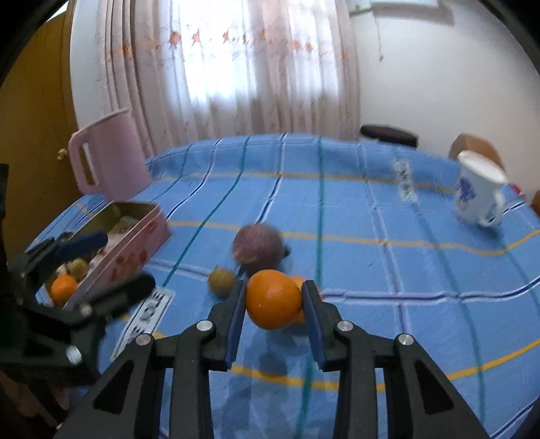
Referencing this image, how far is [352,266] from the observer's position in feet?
0.64

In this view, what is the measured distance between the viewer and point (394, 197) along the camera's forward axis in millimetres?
290

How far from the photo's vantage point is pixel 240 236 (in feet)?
0.62

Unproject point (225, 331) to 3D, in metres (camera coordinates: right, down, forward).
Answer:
(-0.019, 0.041, 0.078)

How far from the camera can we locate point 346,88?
1699mm

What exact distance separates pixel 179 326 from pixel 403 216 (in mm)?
302

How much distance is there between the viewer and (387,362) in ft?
0.20

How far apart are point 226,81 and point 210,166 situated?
99.8 cm

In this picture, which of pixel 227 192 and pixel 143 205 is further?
pixel 227 192

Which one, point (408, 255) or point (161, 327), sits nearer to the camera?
point (161, 327)

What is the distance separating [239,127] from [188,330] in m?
1.36

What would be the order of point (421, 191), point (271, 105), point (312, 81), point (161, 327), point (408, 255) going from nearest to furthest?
point (161, 327)
point (408, 255)
point (421, 191)
point (271, 105)
point (312, 81)

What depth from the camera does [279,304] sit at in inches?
4.06

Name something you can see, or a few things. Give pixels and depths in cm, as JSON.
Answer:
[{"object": "bright orange round fruit", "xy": [273, 299], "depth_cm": 10.4}, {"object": "small olive-green fruit", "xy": [221, 282], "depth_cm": 17.5}, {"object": "blue checked tablecloth", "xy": [371, 220], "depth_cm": 25.1}, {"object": "larger purple round fruit", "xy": [258, 248], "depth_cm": 17.6}, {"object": "pink rectangular tin box", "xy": [135, 236], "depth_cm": 20.8}]

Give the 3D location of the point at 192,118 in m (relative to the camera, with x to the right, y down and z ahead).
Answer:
(-0.438, -0.629, 0.962)

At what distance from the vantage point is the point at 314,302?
95 millimetres

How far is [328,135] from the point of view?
185.1cm

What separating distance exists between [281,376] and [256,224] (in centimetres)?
13.0
